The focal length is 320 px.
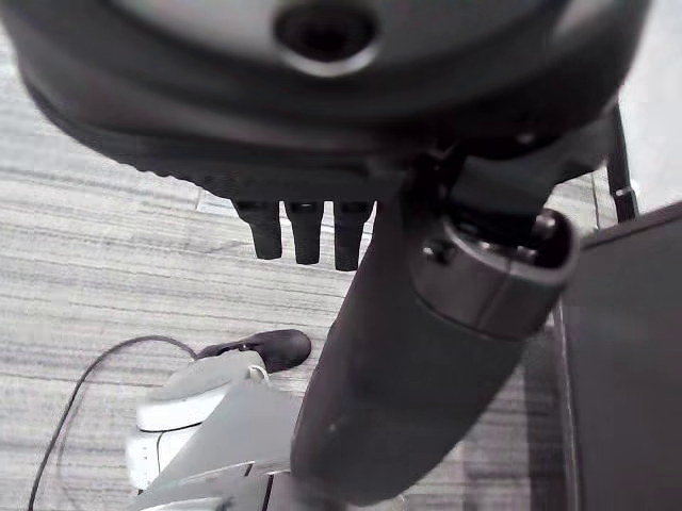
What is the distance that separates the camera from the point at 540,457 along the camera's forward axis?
0.70 metres

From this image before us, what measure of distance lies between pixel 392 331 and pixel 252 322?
0.55 meters

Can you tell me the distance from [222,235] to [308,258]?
50.0 cm

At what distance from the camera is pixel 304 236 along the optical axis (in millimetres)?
141

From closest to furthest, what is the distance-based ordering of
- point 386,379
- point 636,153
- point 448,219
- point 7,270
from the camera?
1. point 448,219
2. point 386,379
3. point 7,270
4. point 636,153

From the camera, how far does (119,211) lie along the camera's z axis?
0.58 m

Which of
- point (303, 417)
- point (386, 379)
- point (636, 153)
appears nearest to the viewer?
point (386, 379)

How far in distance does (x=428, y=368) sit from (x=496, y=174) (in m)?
0.04

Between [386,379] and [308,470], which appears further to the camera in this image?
[308,470]

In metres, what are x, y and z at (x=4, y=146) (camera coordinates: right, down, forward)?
(-0.599, -0.215, 0.561)

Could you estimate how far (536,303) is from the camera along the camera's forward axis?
0.186 feet

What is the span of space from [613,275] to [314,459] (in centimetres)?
45.0

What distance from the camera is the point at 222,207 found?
0.62 m

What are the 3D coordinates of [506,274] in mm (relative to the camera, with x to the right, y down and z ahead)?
(28, 1, 54)

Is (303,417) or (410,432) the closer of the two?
(410,432)

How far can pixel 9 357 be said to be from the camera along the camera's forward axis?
503 mm

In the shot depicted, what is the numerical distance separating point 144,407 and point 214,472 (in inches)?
5.72

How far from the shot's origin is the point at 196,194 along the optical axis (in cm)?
61.4

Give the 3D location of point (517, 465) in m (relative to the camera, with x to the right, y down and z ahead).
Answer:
(0.373, 0.422, 0.684)

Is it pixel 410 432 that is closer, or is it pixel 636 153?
pixel 410 432

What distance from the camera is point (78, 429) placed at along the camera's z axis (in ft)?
1.66

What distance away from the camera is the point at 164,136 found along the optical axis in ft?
0.16

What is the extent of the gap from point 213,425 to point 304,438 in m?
0.12
